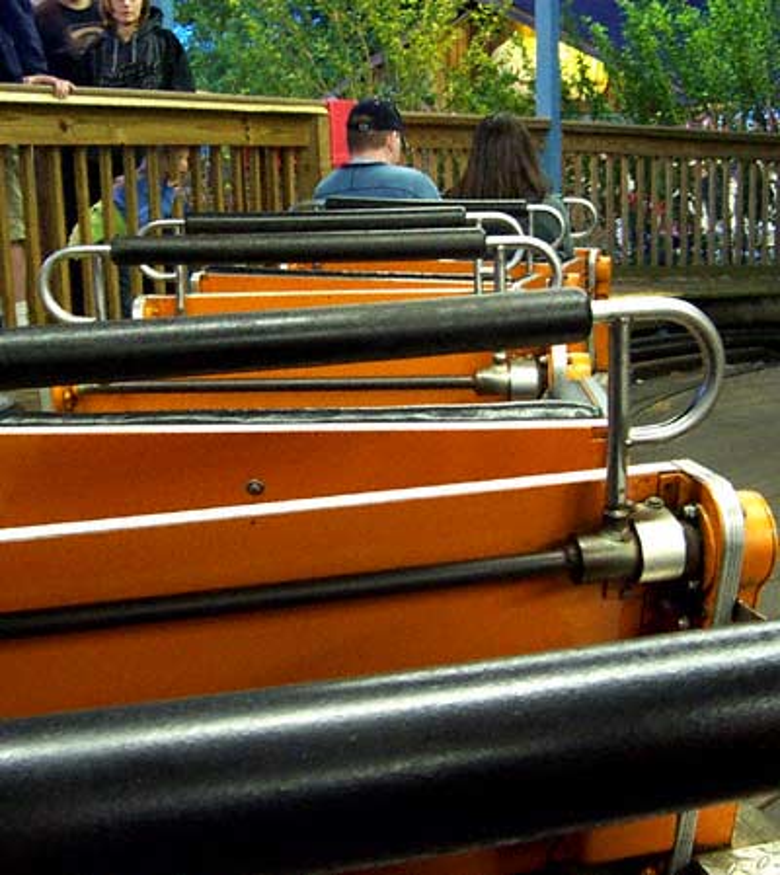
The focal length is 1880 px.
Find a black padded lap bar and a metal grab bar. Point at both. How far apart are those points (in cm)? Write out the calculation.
Black padded lap bar: at (303, 248), depth: about 431.0 cm
Metal grab bar: at (260, 244), depth: about 431.9 cm
Gap across the image: about 10.0 cm
Depth gap = 431.9 - 431.0 = 0.9 cm
Distance = sqrt(gap across the image^2 + depth gap^2) = sqrt(10.0^2 + 0.9^2) = 10.0 cm
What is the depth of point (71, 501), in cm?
367.6
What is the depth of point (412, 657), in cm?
350.9
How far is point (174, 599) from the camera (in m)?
3.461
